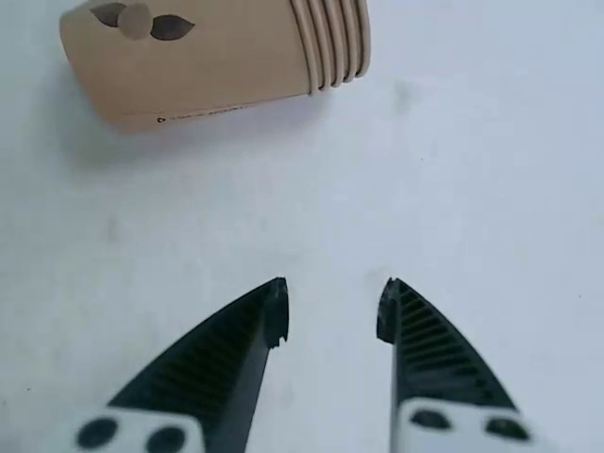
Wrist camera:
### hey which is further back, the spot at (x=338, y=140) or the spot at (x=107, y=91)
The spot at (x=338, y=140).

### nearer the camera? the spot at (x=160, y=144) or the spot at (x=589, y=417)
The spot at (x=160, y=144).

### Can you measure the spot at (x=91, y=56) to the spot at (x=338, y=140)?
12.0 centimetres.

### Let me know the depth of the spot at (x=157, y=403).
8.3 centimetres.

